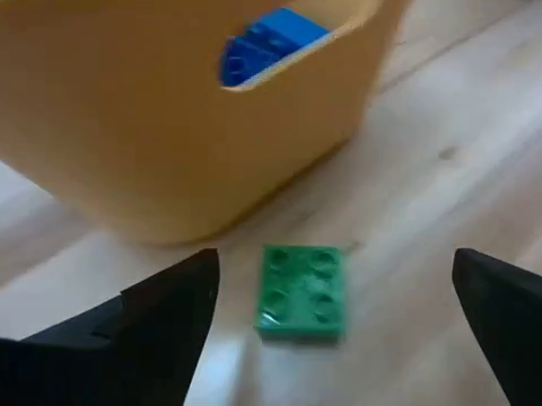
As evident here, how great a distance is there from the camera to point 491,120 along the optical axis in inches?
7.90

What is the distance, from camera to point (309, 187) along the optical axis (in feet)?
0.60

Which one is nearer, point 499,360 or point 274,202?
point 499,360

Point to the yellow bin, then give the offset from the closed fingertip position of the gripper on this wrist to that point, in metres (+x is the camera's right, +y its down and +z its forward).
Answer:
[151,124], offset (-0.049, -0.040, -0.014)

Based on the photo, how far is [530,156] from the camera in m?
0.18

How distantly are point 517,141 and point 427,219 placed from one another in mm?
78

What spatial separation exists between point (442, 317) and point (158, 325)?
0.12 m

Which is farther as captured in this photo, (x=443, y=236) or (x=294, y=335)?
(x=443, y=236)

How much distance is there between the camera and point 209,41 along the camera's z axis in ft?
0.28

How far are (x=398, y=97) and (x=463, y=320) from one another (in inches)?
5.24

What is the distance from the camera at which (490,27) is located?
249 mm

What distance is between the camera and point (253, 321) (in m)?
0.15

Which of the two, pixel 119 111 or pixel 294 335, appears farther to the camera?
pixel 294 335

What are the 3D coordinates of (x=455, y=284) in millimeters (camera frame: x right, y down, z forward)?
(53, 24, 101)

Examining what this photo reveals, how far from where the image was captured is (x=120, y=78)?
8.0cm

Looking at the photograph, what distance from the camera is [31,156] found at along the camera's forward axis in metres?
0.10

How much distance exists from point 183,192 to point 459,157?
14.5cm

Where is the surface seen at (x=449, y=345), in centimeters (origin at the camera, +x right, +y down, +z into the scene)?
(7.1, 5.6, 13.8)
